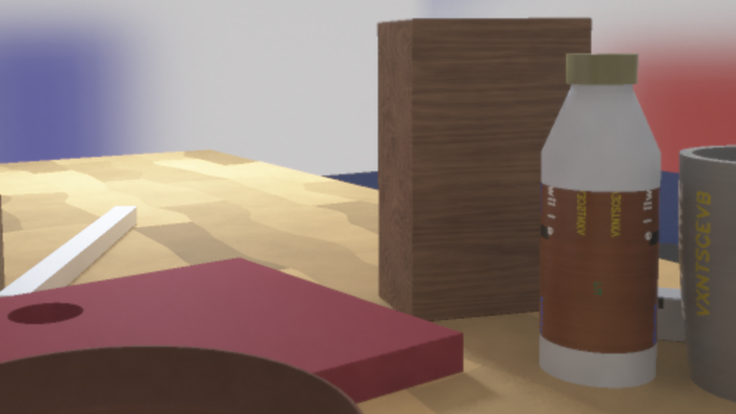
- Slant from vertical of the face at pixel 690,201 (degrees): 1°
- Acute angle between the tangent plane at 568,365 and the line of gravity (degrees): 0°
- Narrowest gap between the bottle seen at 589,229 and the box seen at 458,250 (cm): 6.0 cm
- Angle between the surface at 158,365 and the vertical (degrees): 3°
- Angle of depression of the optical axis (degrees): 10°
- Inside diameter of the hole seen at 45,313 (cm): 3.7 cm
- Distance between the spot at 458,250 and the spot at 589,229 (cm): 10.9 cm
